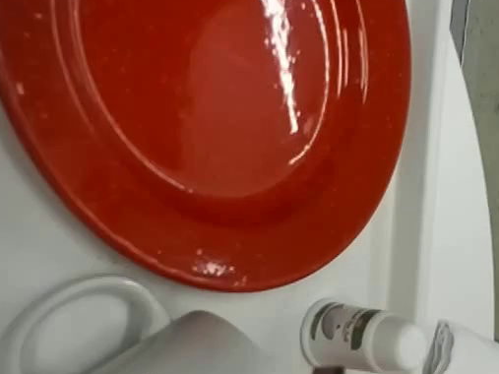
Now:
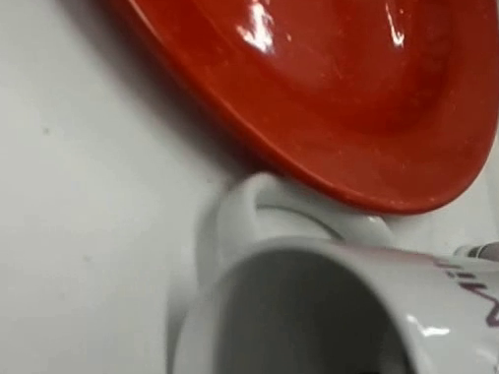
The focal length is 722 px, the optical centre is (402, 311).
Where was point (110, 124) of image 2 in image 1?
[32, 221]
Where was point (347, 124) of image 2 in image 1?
[224, 218]
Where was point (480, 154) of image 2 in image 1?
[345, 239]
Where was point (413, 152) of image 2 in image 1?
[277, 240]
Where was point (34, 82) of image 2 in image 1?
out of view
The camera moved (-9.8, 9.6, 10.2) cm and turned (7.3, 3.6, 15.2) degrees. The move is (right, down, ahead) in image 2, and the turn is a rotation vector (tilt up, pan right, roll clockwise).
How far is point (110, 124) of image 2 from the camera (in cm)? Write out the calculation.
In image 1: (32, 221)
Lens distortion: small
With the camera's turn undone = (32, 221) rotated by (-7.3, -3.6, -15.2) degrees = (-26, 421)
Parallax in y = 421 - 124 = 297 px
Pixels from centre = 421 - 311 = 110 px
Depth = (focal length × move down - pixels from centre × move ahead) / parallax = (722 × 9.6 - 110 × 10.2) / 297 = (6931.2 - 1122) / 297 = 5809.2 / 297 = 19.6 cm
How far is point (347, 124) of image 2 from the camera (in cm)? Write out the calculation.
In image 1: (224, 218)
Lens distortion: small
With the camera's turn undone = (224, 218) rotated by (-7.3, -3.6, -15.2) degrees = (170, 365)
Parallax in y = 365 - 124 = 241 px
Pixels from centre = 365 - 311 = 54 px
Depth = (focal length × move down - pixels from centre × move ahead) / parallax = (722 × 9.6 - 54 × 10.2) / 241 = (6931.2 - 550.8) / 241 = 6380.4 / 241 = 26.5 cm
